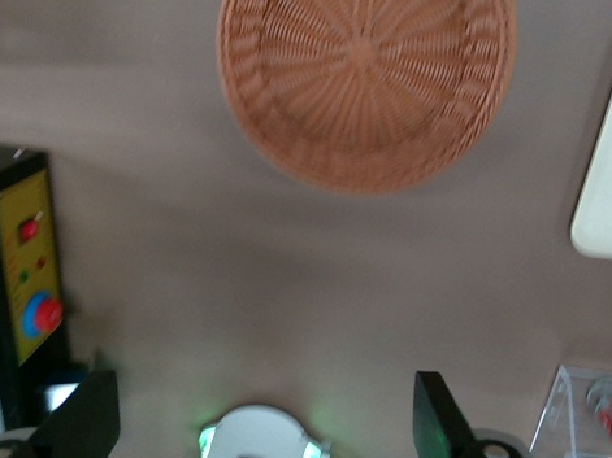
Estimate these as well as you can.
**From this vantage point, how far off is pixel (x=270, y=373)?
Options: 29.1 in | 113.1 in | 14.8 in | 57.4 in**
29.1 in

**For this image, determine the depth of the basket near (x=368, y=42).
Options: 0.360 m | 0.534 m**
0.534 m

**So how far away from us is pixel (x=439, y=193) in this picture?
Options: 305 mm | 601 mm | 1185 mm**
601 mm

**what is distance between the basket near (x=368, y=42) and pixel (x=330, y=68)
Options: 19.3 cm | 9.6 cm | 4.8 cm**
4.8 cm

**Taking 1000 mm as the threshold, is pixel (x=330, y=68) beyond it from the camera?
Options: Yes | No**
No

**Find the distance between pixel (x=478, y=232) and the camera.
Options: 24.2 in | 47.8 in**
24.2 in

